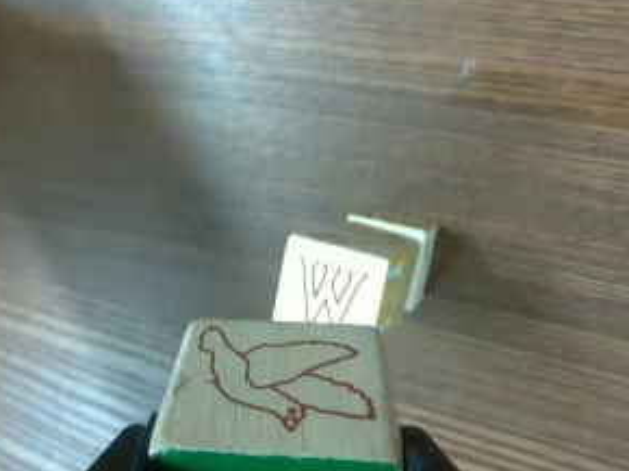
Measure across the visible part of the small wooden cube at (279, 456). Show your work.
Real size ≈ 2.9 cm
Edges: (150, 456), (402, 456)
Size in pixels = 402 − 150 = 252 px
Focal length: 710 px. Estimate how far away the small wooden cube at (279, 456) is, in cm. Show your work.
Distance from the camera = focal length × real size / size in pixels = 710 × 2.9 / 252 = 8.2 cm
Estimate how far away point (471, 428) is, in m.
0.277
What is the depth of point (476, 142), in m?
0.269
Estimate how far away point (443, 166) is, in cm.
27.4
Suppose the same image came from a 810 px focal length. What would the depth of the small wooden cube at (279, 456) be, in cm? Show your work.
Distance from the camera = focal length × real size / size in pixels = 810 × 2.9 / 252 = 9.3 cm
